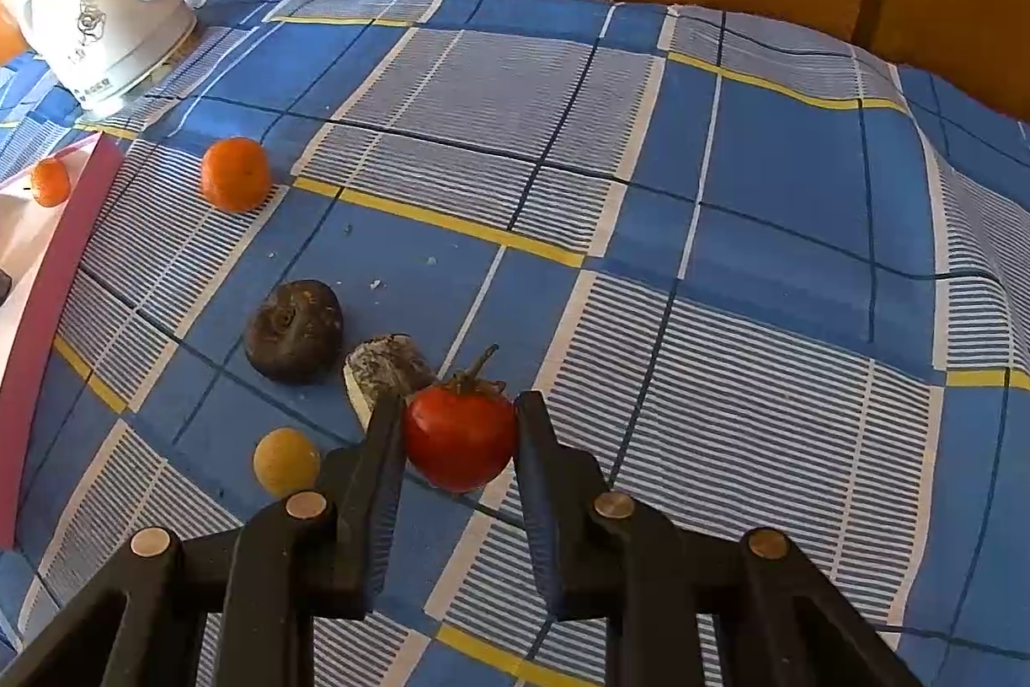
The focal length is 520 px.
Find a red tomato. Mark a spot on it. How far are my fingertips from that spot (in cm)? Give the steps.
Where the fingertips would meet: at (462, 410), depth: about 12.9 cm
Red tomato: at (461, 437), depth: about 10.3 cm
Forward = object depth - fingertip depth = 10.3 - 12.9 = -2.6 cm
Right of the fingertips: about 0.0 cm
Down from the fingertips: about -0.2 cm
Straight-line distance = sqrt(forward^2 + right^2 + down^2) = sqrt((-2.6)^2 + 0.0^2 + (-0.2)^2) = 2.6 cm
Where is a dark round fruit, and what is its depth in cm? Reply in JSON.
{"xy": [293, 329], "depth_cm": 19.6}
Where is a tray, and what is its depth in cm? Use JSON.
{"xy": [40, 319], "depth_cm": 23.3}
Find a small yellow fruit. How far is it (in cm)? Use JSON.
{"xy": [286, 461], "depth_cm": 16.9}
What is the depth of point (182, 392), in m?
0.213
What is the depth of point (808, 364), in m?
0.167
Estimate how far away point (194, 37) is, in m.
0.422
